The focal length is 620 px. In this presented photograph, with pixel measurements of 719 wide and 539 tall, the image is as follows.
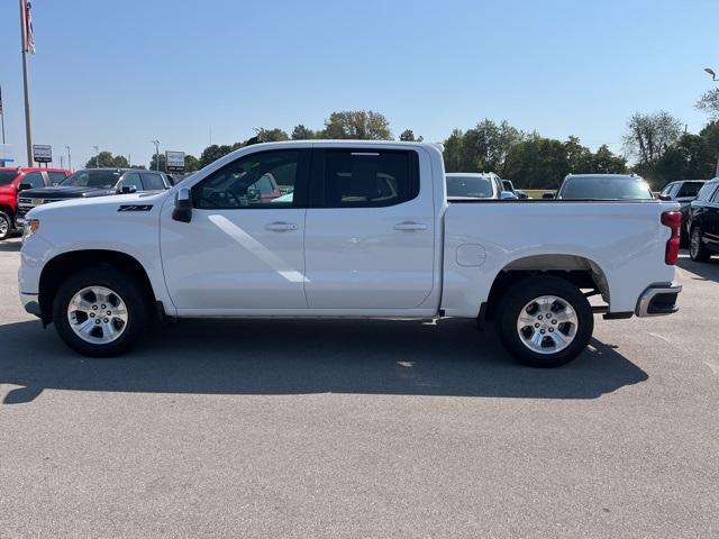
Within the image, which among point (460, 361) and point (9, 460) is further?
point (460, 361)

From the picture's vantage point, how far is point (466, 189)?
41.1 ft

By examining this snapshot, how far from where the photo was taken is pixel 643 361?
5.99 m

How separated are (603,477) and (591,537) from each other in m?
0.66

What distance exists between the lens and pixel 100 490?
339 centimetres

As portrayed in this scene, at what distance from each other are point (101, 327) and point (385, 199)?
2.87m

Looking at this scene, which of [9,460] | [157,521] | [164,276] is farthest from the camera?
[164,276]

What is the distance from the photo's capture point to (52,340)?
6379 millimetres

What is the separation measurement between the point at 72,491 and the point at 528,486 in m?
2.50

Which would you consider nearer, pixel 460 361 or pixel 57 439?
pixel 57 439

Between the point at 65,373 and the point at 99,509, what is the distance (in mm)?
2472

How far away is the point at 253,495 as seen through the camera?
3.35m

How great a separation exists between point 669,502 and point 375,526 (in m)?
1.60

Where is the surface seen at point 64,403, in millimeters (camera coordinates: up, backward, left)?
(-999, -4641, 2194)

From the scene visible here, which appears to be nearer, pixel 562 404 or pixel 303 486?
pixel 303 486

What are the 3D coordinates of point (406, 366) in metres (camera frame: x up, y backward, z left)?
(-0.88, -5.66, -0.42)

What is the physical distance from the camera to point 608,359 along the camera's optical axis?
237 inches

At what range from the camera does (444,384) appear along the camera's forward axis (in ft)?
17.0

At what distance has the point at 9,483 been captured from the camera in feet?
11.3

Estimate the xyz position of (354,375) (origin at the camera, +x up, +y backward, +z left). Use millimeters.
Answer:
(-915, -5375, 44)

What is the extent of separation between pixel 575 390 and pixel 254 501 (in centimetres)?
297

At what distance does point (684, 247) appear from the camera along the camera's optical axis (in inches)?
661

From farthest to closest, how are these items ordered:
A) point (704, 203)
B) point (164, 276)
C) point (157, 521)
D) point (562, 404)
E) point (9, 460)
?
point (704, 203) > point (164, 276) > point (562, 404) > point (9, 460) > point (157, 521)
